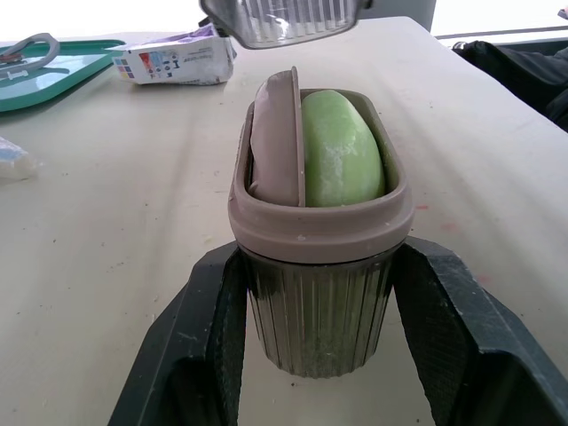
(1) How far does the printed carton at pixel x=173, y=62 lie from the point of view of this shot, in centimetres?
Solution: 35.1 centimetres.
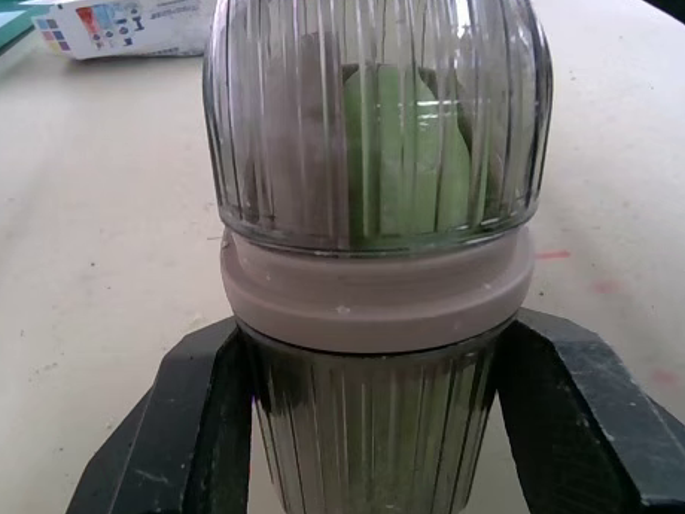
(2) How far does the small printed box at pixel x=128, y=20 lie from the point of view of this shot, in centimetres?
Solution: 36.7 centimetres.
